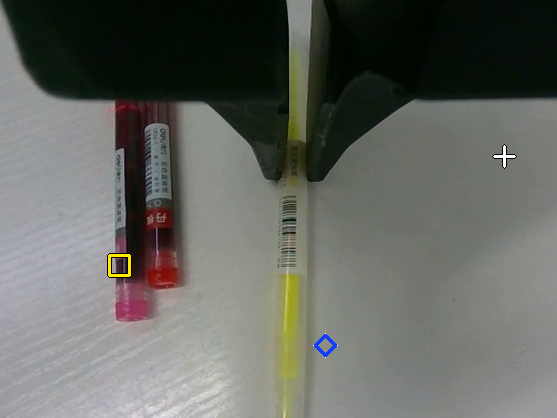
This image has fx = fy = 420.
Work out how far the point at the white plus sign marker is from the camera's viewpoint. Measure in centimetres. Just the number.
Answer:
15.3
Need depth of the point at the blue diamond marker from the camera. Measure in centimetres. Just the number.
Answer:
12.6
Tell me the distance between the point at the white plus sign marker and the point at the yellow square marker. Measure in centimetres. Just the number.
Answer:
14.1
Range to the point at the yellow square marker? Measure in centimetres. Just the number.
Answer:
12.9
